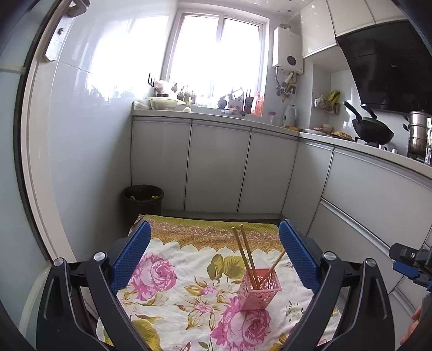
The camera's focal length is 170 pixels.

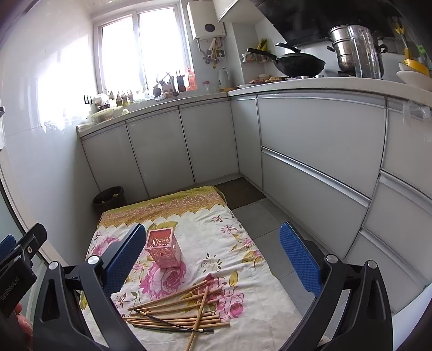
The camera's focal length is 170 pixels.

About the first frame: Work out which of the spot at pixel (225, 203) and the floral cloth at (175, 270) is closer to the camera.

floral cloth at (175, 270)

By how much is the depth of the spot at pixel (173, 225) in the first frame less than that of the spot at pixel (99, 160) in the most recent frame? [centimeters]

44.5

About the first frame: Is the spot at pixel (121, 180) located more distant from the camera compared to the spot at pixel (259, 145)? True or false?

False.

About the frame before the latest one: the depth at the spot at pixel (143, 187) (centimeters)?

103.4

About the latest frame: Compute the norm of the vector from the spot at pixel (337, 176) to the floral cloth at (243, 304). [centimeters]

53.6

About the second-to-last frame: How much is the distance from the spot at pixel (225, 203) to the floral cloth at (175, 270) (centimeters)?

84.1

